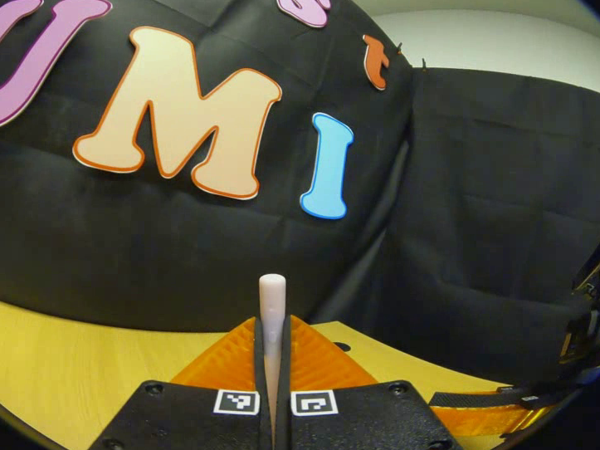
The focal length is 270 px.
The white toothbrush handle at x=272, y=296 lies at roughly 0.125 meters from the camera.
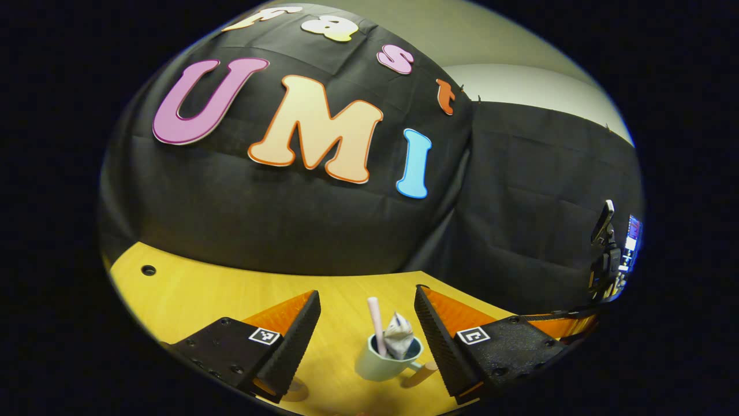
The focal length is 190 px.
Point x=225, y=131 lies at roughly 0.296 meters from the camera.
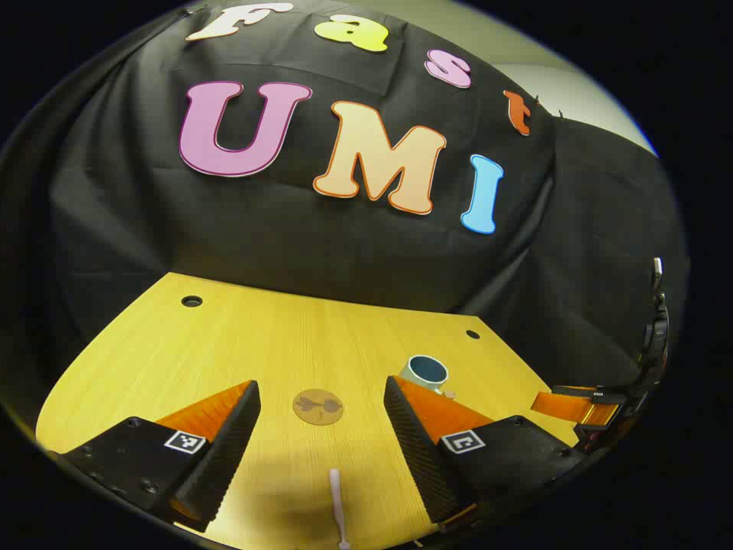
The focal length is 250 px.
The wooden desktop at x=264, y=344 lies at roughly 0.405 meters from the camera.
